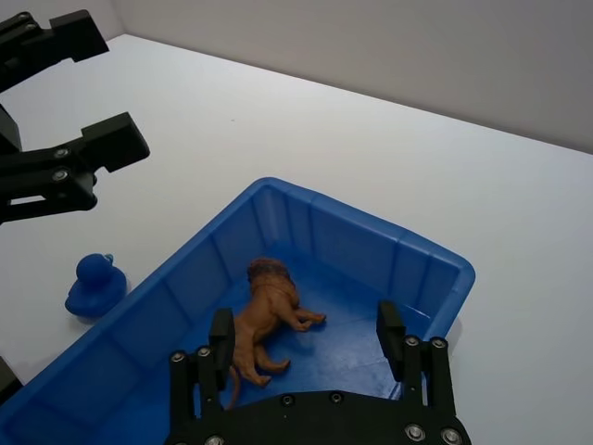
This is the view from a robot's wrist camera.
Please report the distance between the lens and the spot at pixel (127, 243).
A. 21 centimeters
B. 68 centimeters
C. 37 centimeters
C.

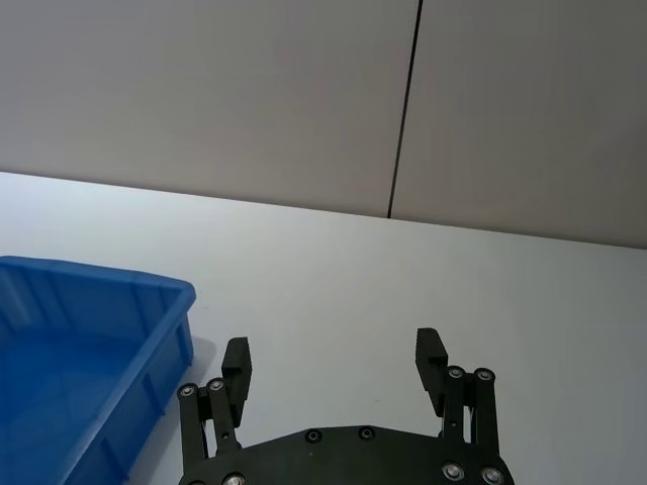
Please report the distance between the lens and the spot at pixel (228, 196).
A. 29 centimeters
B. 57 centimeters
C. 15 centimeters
B.

